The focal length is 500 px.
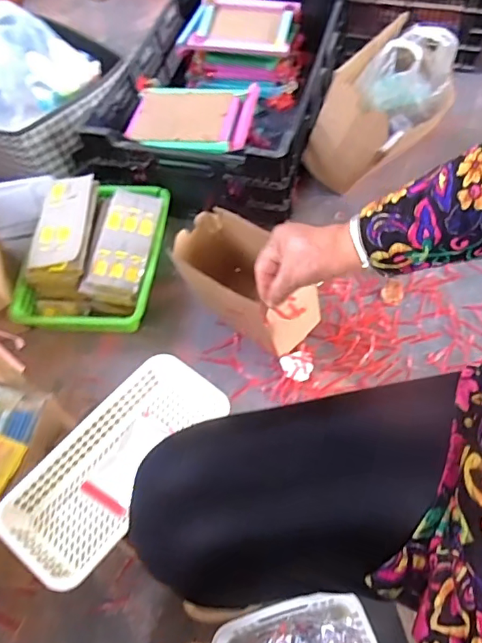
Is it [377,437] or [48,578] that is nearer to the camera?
[377,437]

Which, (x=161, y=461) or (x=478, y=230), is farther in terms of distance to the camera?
(x=478, y=230)

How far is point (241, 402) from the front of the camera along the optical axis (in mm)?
849

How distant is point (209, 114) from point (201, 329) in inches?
16.87

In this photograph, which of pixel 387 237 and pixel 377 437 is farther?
pixel 387 237

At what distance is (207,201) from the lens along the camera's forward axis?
1066 millimetres

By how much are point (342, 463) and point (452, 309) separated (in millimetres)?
653

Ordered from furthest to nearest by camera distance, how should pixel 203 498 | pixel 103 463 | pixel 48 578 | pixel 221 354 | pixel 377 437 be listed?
1. pixel 221 354
2. pixel 103 463
3. pixel 48 578
4. pixel 377 437
5. pixel 203 498

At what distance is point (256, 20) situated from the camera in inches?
49.22

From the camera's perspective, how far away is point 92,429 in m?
0.607

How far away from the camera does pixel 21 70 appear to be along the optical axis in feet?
3.749

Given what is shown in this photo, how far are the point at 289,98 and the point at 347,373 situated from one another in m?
0.751

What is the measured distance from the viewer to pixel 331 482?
13.39 inches

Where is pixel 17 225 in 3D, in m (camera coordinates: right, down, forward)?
(-0.461, -0.191, 1.107)

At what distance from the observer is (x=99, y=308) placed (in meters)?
0.958

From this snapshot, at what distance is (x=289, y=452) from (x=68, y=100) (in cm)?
97.1

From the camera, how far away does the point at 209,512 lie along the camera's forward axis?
0.323 m

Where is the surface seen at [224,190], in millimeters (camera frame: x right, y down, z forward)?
(-27, -251, 1024)

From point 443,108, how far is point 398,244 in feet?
2.139

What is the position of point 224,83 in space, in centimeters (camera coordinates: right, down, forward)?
(-3.4, -57.6, 130.3)

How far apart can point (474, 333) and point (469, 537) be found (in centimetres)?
71.7

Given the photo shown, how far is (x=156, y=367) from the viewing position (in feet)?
2.095

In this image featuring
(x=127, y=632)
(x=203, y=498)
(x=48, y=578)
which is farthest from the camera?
(x=127, y=632)
